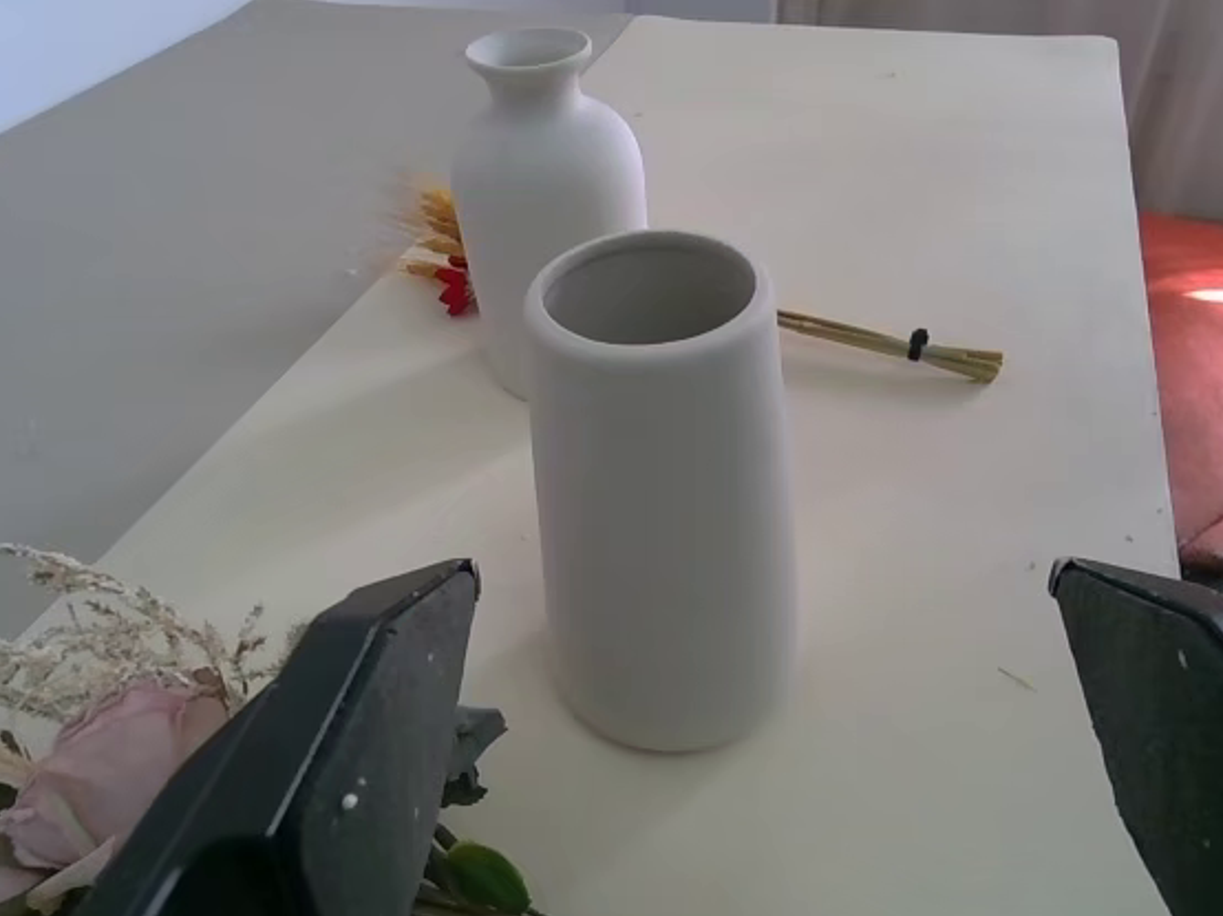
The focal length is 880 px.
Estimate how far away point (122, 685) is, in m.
0.188
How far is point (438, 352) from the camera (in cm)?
42.1
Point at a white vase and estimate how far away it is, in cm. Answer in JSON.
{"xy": [544, 177], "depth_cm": 31.5}
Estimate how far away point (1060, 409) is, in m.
0.369
